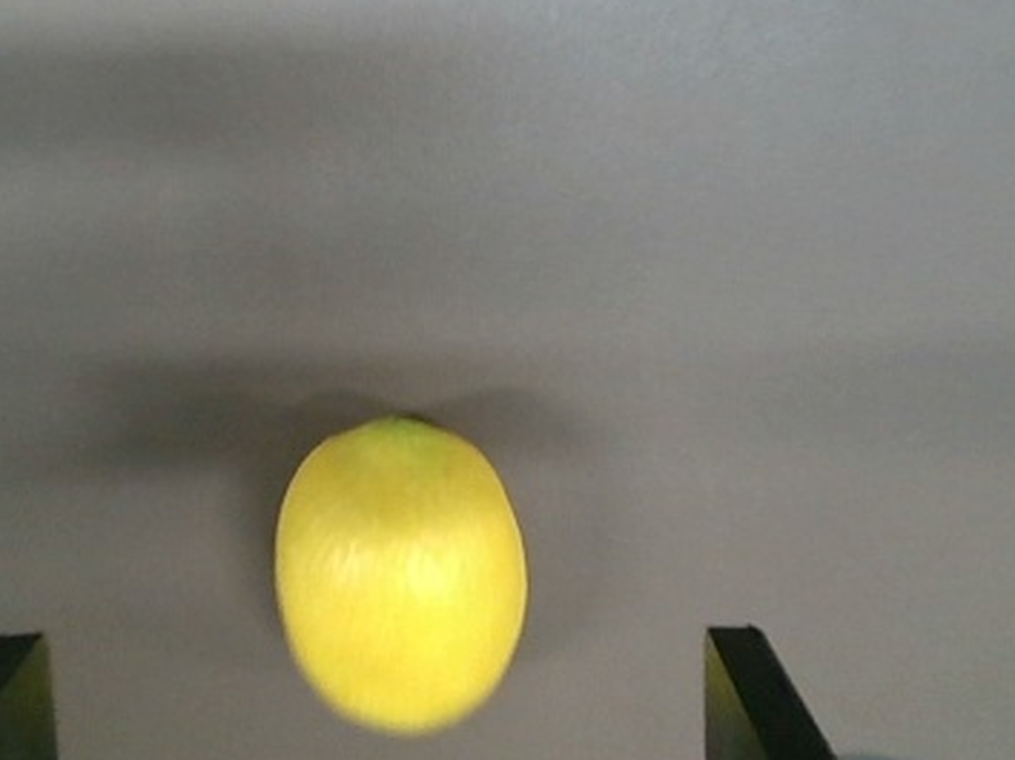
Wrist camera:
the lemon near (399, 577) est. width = 6.6 centimeters
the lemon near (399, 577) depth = 27.0 centimeters
